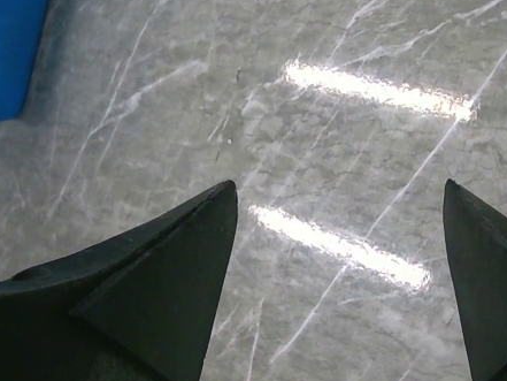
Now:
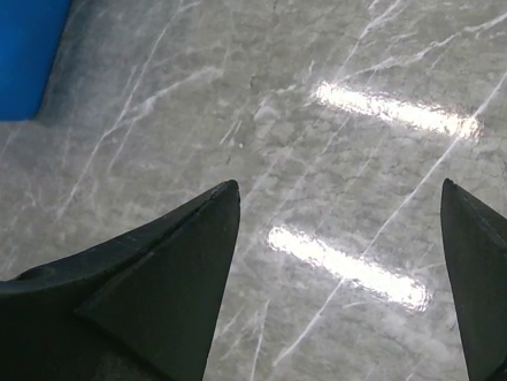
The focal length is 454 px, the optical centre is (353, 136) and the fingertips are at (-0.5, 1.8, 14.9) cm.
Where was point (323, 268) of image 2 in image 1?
[316, 264]
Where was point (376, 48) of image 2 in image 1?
[364, 38]
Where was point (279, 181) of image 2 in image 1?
[270, 177]
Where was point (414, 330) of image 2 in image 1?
[410, 326]
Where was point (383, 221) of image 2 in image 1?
[376, 216]
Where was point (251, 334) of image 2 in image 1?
[246, 332]
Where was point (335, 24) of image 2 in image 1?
[321, 14]
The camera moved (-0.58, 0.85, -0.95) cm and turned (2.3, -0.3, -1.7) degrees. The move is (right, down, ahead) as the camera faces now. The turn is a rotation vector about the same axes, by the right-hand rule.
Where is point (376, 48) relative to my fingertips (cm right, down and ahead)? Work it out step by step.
Same point in image 1: (364, 38)
Lens distortion: small
Without the rotation = (364, 38) rotated by (-2.3, 0.3, 1.7) degrees = (369, 57)
Parallax in y = 57 - 48 = 9 px, too small to triangulate
Depth by eye ~ 33.8 cm
Right of the camera = (x - centre x) * depth / focal length = (376 - 353) * 33.8 / 454 = 1.7 cm
Down from the camera = (y - centre y) * depth / focal length = (48 - 136) * 33.8 / 454 = -6.6 cm
From the fingertips = (right, down, depth) - fingertips = (1.7, -6.6, 33.8) - (-0.5, 1.8, 14.9) = (2.2, -8.4, 18.9) cm
Would the fingertips close on that exact spot? no
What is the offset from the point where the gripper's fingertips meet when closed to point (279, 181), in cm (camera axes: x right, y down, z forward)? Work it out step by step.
Same point in image 1: (270, 177)
Lens distortion: small
Without the rotation = (270, 177) rotated by (-2.3, 0.3, 1.7) degrees = (271, 193)
Parallax in y = 193 - 181 = 12 px
Pixels from centre = 193 - 136 = 57 px
Depth = (focal length * move down - pixels from centre * move ahead) / parallax = (454 * 0.85 - 57 * (-0.95)) / 12 = (385.9 - (-54.15)) / 12 = 440.05 / 12 = 36.7 cm
Right of the camera = (x - centre x) * depth / focal length = (279 - 353) * 36.7 / 454 = -6.0 cm
Down from the camera = (y - centre y) * depth / focal length = (181 - 136) * 36.7 / 454 = 3.6 cm
From the fingertips = (right, down, depth) - fingertips = (-6.0, 3.6, 36.7) - (-0.5, 1.8, 14.9) = (-5.5, 1.8, 21.8) cm
Would the fingertips close on that exact spot? no
